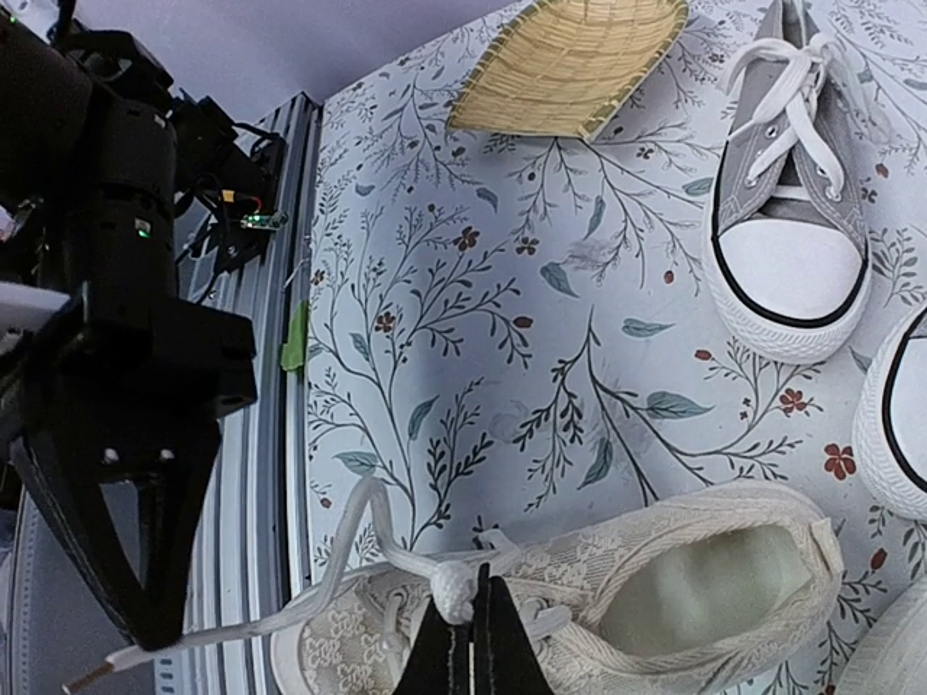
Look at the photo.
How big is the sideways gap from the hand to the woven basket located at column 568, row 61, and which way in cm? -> 8.8 cm right
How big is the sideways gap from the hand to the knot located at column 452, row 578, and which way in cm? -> 0.4 cm left
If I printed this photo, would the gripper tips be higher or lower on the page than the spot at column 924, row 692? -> higher
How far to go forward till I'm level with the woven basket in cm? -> 37.1 cm
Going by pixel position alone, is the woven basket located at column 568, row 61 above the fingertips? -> yes
